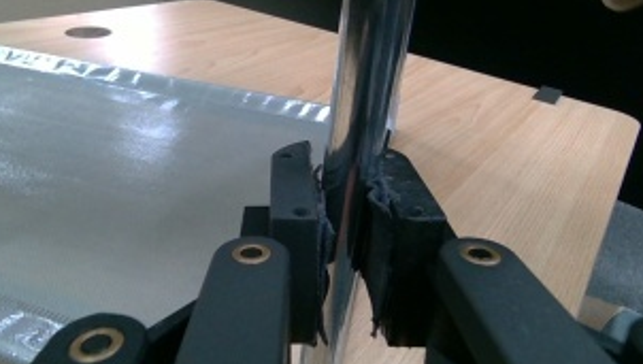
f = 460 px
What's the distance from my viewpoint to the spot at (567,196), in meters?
0.305 meters
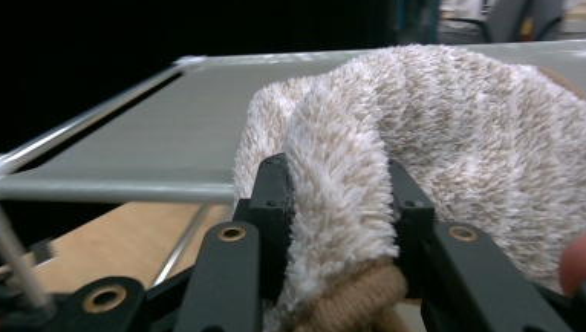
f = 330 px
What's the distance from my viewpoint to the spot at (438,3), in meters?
1.758 meters
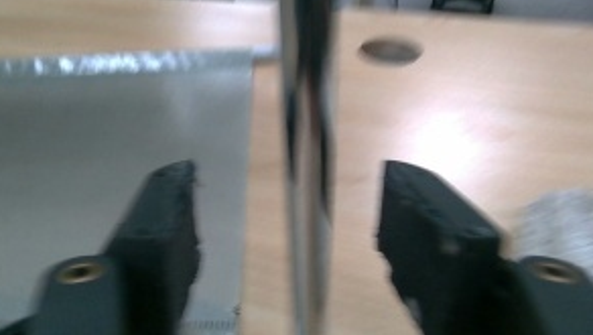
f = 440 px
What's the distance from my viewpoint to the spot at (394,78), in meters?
0.335 meters
